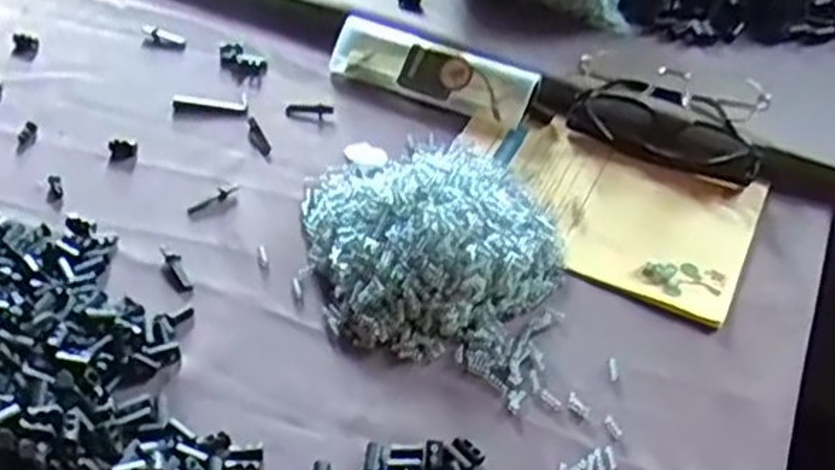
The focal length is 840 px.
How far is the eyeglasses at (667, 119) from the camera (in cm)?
58.6
